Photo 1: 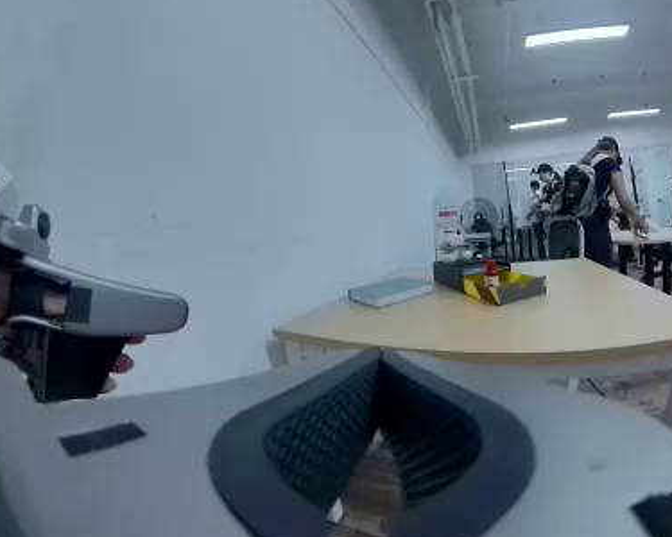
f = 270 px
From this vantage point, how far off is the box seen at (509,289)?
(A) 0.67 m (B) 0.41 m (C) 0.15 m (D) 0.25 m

(A) 0.67 m

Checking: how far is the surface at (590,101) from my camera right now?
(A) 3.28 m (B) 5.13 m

(A) 3.28 m

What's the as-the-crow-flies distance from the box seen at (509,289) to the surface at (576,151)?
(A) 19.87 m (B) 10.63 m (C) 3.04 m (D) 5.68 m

(D) 5.68 m

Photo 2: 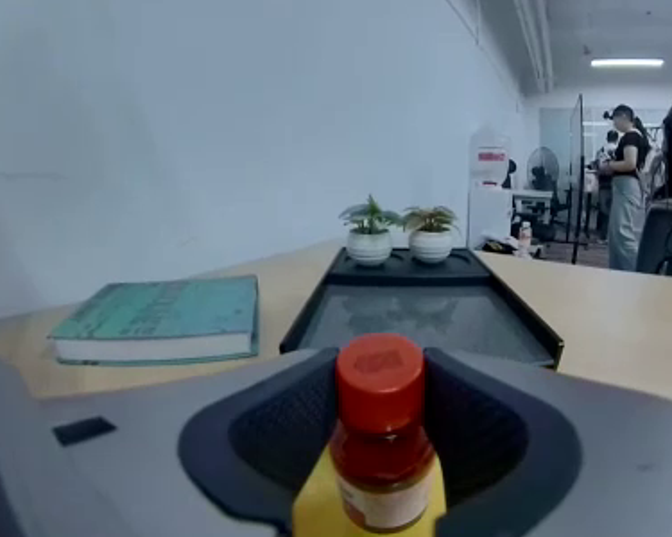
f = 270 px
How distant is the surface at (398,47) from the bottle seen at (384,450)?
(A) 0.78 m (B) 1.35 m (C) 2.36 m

(B) 1.35 m

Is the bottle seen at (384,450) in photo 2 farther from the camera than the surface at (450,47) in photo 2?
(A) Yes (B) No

(B) No

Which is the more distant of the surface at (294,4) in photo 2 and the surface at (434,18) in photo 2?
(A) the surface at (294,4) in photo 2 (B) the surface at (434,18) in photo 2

(B) the surface at (434,18) in photo 2

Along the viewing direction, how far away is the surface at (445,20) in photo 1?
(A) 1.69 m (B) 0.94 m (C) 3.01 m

(A) 1.69 m

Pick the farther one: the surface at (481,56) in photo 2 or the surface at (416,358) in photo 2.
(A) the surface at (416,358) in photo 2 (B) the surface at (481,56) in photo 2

(B) the surface at (481,56) in photo 2

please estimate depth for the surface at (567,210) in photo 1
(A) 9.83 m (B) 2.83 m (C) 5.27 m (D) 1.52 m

(D) 1.52 m

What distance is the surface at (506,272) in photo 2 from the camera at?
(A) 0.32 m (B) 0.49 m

(B) 0.49 m

